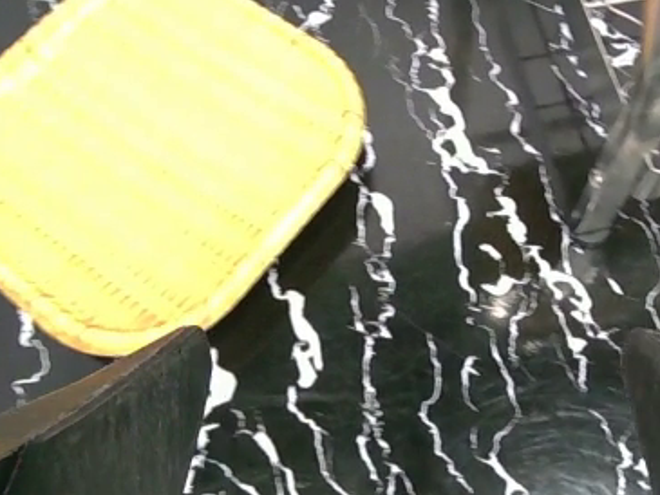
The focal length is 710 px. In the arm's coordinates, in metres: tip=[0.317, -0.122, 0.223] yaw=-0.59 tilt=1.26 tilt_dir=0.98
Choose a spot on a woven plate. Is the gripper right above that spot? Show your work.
Woven plate: pixel (125, 170)
Spot straight below the gripper: (422, 466)
Offset right in the image: about -0.162 m
Offset up in the image: about 0.149 m
Image right, in the arm's axes = (cos(yaw), sin(yaw)) = (cos(-0.59), sin(-0.59)) = (0.831, -0.556)
Image up, in the arm's axes = (-sin(yaw), cos(yaw)) = (0.556, 0.831)
Move = offset right * image right + offset up * image up = -0.162 * (0.831, -0.556) + 0.149 * (0.556, 0.831) = (-0.052, 0.214) m
Target = tip + move = (0.317, -0.122) + (-0.052, 0.214) = (0.265, 0.092) m
Length of the move = sqrt((-0.052)^2 + 0.214^2) = 0.220 m
Lined up (within 0.02 m)? 0.220 >= 0.02, so no
